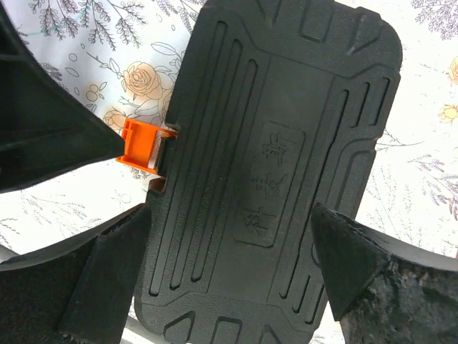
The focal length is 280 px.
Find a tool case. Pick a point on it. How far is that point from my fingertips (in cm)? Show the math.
Where the fingertips would meet: pixel (230, 210), depth ≈ 14.9 cm
Tool case: pixel (283, 96), depth ≈ 17.2 cm
Forward = object depth - fingertip depth = 17.2 - 14.9 = 2.3 cm
Right of the fingertips ≈ 3.3 cm
Down from the fingertips ≈ -6.7 cm
Straight-line distance = √(forward² + right² + down²) = √(2.3² + 3.3² + (-6.7)²) = 7.8 cm
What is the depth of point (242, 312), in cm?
18.7
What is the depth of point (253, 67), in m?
0.169
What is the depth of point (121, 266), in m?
0.111
